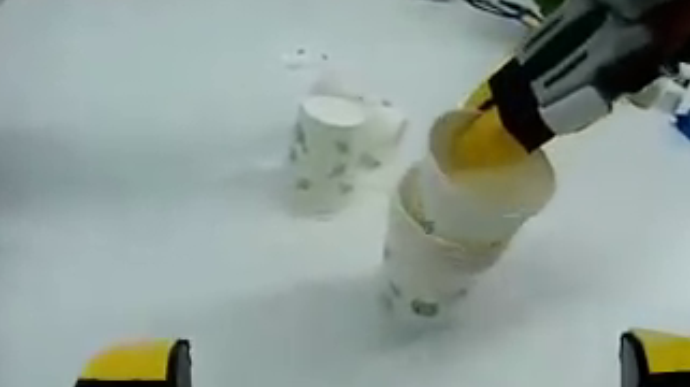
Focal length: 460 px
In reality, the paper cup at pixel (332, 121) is 5.0 cm wide.
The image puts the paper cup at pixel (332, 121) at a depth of 33.1 cm.
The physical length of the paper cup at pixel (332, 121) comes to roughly 9.4 cm.
